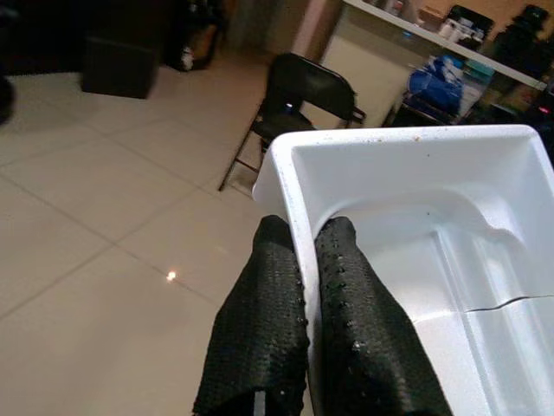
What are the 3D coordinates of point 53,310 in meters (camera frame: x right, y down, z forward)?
(-0.537, 0.256, 0.851)

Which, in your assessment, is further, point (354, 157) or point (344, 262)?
point (354, 157)

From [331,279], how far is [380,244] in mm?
65

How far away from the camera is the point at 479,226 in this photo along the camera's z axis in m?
0.12

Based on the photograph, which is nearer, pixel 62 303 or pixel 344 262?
pixel 344 262

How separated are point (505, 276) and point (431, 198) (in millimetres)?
35

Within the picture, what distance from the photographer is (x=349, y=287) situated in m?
0.06

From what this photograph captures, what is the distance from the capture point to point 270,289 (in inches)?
2.45

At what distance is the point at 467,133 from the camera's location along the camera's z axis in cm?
10.6

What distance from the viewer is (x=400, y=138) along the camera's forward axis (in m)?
0.10

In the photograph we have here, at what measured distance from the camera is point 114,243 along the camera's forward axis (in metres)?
1.06

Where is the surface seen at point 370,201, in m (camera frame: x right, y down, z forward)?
(0.030, -0.001, 0.112)

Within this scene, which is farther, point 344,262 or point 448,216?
point 448,216

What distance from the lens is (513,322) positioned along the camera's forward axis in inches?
4.46

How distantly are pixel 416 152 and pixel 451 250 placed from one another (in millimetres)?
44

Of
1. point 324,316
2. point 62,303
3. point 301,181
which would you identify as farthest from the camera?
point 62,303

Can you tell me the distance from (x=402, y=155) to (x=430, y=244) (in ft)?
0.14

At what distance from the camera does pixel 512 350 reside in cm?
11.2

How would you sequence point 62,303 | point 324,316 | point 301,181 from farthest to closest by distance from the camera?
point 62,303, point 301,181, point 324,316

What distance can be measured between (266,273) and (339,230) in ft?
0.07

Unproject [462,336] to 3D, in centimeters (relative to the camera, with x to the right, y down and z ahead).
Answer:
(6.4, 4.5, 12.0)

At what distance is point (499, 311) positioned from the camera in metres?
0.12
